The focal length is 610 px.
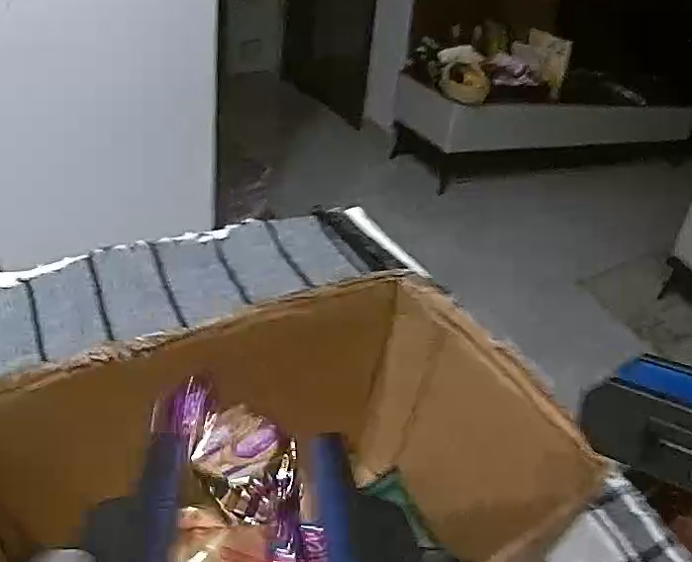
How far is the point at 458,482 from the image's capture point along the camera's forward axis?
31.1 cm

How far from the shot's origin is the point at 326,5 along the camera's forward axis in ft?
9.618

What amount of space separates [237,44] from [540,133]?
5.917 feet

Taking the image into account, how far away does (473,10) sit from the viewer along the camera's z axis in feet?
7.928

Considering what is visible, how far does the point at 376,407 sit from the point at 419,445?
3.7 centimetres

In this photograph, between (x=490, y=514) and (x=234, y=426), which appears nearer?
(x=234, y=426)

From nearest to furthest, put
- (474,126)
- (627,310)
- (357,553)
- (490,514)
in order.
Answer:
(357,553), (490,514), (627,310), (474,126)

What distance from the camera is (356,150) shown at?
2.687m

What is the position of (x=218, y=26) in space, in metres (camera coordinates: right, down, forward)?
(-0.270, -0.574, 1.259)

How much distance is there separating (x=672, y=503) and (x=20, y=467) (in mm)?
551

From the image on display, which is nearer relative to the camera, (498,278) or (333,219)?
(333,219)

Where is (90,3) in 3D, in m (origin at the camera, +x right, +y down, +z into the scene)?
(-0.497, -0.573, 1.065)

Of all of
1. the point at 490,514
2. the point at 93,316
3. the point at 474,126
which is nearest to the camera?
the point at 490,514

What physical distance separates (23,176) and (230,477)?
1.305m

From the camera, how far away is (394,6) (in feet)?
8.039

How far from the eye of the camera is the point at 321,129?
2834mm

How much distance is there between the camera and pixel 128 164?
1322 mm

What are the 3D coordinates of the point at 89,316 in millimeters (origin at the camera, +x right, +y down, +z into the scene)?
(-213, 29, 476)

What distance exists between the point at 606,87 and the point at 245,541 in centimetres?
308.4

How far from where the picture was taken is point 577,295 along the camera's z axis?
1986mm

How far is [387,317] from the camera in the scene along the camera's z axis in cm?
32.0

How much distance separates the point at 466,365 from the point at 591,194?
8.837ft

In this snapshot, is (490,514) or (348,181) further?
(348,181)
